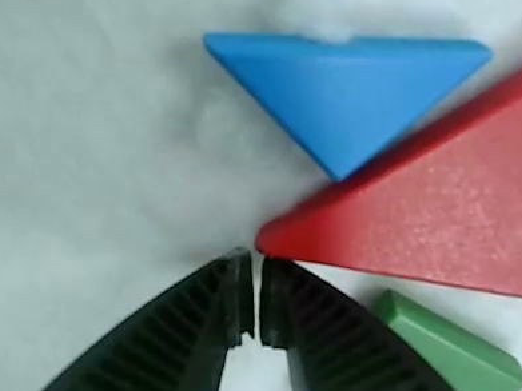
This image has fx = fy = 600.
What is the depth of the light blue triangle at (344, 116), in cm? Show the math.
Physical span ≈ 2.4 cm
Opposite edges: (343, 178), (347, 41)
Span in the image = √((347 - 343)² + (178 - 41)²) = 137 px
Distance = focal length × physical span / span in the image = 600 × 2.4 / 137 = 10.5 cm
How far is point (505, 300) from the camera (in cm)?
13.0
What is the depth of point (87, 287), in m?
0.12
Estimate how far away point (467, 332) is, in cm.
13.0
